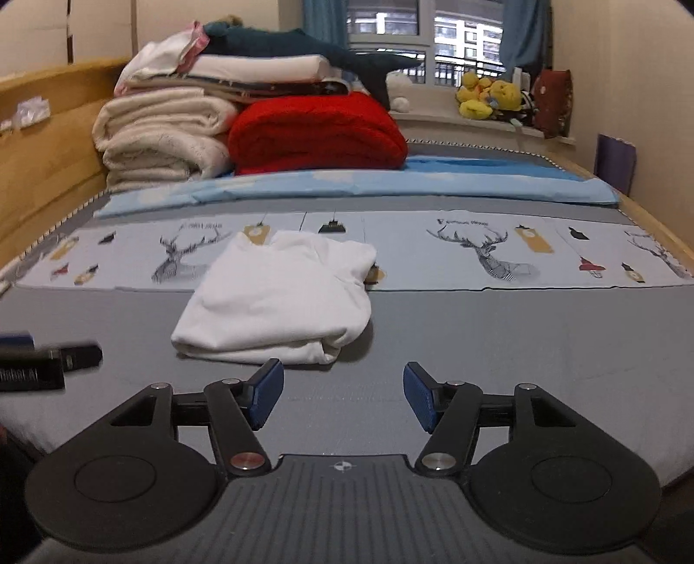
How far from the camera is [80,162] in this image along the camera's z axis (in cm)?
87.1

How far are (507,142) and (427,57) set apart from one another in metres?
1.027

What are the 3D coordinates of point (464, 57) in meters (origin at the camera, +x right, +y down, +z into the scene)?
(0.842, -1.630, 1.726)

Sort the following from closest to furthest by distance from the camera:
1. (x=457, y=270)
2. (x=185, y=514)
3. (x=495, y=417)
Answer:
(x=185, y=514)
(x=495, y=417)
(x=457, y=270)

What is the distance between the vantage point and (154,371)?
0.364 m

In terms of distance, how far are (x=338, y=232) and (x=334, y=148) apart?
42.6 cm

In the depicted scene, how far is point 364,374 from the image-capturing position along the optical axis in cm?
36.4

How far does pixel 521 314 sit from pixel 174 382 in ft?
1.600

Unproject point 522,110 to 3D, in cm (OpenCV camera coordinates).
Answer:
(90.4, -91.5, 128.2)

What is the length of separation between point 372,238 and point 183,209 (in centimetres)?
56.1

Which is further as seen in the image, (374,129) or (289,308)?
(374,129)

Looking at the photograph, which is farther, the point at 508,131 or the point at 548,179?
the point at 508,131

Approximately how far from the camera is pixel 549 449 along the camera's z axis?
0.053 meters

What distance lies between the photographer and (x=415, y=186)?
2.753ft

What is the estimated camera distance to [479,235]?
63.8 cm

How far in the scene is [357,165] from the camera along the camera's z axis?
3.217ft

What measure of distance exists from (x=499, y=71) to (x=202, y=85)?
1.894 metres

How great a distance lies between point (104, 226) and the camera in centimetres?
77.8

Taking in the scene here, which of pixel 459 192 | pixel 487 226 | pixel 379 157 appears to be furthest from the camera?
pixel 379 157

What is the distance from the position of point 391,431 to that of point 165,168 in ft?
3.597

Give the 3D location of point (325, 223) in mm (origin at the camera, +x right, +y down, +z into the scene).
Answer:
(-41, -147, 696)

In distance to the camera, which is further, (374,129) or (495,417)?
(374,129)

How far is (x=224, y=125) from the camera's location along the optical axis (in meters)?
0.936
